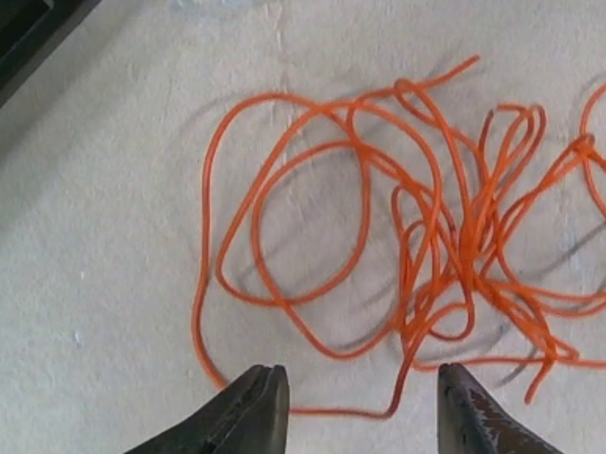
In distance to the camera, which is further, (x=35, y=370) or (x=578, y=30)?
(x=578, y=30)

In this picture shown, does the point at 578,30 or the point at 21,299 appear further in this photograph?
the point at 578,30

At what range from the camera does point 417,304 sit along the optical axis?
0.204 metres

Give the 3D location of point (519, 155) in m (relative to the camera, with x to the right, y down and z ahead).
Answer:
(0.070, -0.023, 0.211)

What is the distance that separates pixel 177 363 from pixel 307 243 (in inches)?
1.98

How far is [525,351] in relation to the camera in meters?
0.208

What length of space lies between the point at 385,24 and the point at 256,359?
10.8cm

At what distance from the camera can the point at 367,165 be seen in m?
0.204

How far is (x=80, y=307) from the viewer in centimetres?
19.1

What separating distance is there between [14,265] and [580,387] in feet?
0.572

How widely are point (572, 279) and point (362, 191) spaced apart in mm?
76

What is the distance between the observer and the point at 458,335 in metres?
0.206

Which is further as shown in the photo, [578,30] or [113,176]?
[578,30]

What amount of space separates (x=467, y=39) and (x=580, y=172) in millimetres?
57

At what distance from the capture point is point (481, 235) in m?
0.207

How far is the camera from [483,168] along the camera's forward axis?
20.9 cm

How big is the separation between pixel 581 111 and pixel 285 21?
100mm

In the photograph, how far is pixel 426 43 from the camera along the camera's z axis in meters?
0.208

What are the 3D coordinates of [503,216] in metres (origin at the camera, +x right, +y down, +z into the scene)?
(0.064, -0.003, 0.209)

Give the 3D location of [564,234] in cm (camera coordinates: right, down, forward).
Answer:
(8.6, 0.2, 21.2)

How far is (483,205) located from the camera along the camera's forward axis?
208 mm
